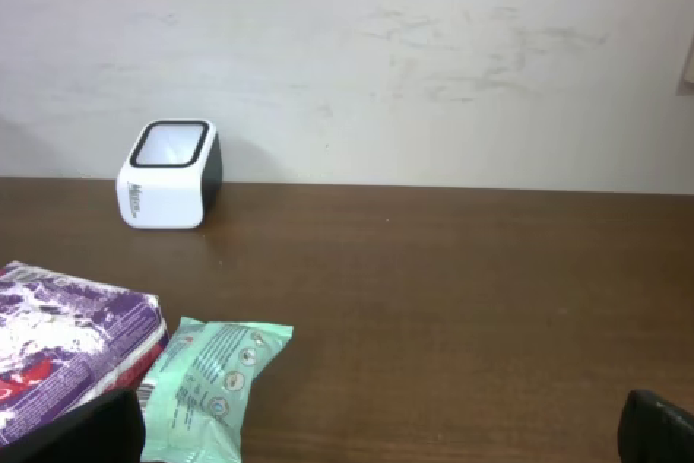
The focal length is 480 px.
sideways move to the pale green printed plastic packet @ column 193, row 393 - 101 mm left
forward reach from fingertips to the pale green printed plastic packet @ column 193, row 393 - 130 mm
